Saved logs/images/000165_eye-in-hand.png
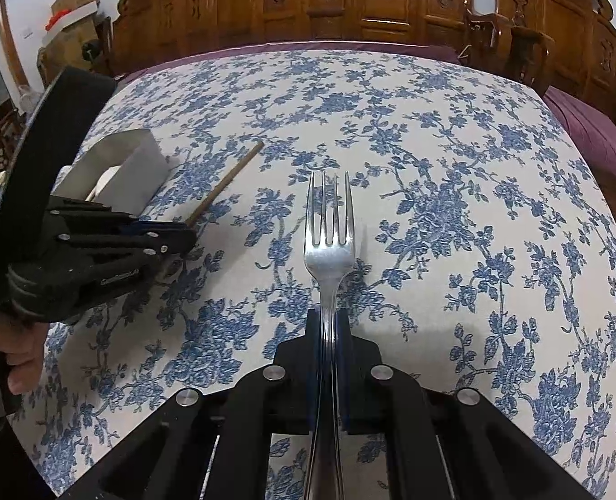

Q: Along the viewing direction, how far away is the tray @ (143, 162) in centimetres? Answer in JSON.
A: {"result_cm": 22.9}
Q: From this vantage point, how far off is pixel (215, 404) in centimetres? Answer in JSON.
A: {"result_cm": 7.1}
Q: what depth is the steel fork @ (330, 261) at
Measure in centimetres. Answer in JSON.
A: {"result_cm": 13.8}
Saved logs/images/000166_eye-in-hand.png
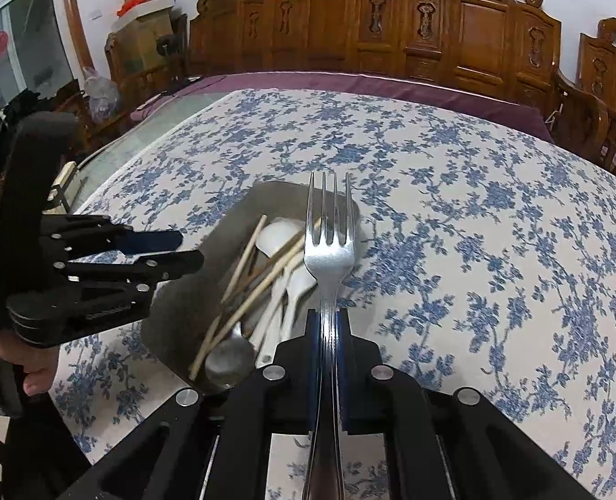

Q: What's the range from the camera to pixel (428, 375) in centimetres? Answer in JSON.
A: {"result_cm": 19.4}
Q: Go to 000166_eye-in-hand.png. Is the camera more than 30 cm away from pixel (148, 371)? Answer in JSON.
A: {"result": false}
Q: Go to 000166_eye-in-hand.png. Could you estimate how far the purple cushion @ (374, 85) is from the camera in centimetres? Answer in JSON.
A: {"result_cm": 93.0}
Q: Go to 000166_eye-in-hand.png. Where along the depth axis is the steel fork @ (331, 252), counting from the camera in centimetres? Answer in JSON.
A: {"result_cm": 14.1}
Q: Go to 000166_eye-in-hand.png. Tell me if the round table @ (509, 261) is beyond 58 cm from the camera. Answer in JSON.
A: {"result": false}
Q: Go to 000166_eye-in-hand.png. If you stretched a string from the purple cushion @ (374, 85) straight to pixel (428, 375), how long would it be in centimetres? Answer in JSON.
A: {"result_cm": 105.7}
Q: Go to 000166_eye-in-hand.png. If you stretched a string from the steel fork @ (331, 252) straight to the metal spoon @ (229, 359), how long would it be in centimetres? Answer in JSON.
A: {"result_cm": 14.2}
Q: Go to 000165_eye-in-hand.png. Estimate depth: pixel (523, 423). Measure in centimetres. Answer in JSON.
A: {"result_cm": 10.5}
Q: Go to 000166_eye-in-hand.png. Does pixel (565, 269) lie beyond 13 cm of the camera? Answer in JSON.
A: {"result": true}
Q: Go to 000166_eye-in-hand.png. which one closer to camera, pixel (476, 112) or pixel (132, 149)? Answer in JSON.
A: {"result": "pixel (132, 149)"}
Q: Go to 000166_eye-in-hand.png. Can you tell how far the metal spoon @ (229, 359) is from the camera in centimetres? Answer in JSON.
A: {"result_cm": 21.6}
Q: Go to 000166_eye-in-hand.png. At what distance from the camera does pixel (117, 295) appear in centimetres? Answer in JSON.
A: {"result_cm": 11.4}
